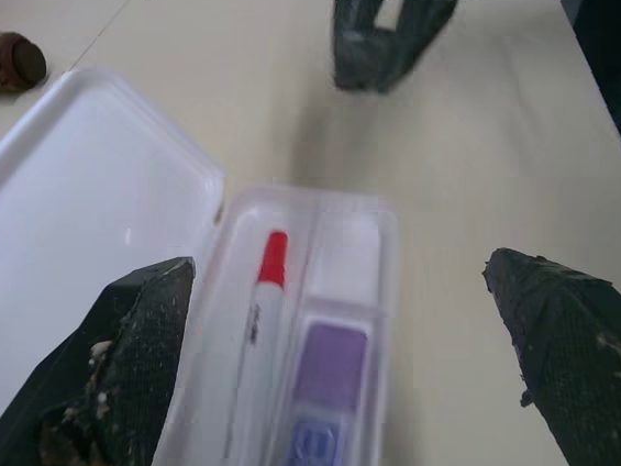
Input: Which is the more faraway one, the red marker @ (x=255, y=332) or point (x=286, y=239)?
Output: point (x=286, y=239)
Input: Which is the more faraway one, point (x=47, y=110) or point (x=373, y=285)?
Output: point (x=373, y=285)
Input: Which is the more faraway one, point (x=276, y=257) or point (x=280, y=181)?
Output: point (x=280, y=181)
Input: Which is the more faraway one, point (x=43, y=42) or point (x=253, y=365)?
Output: point (x=43, y=42)
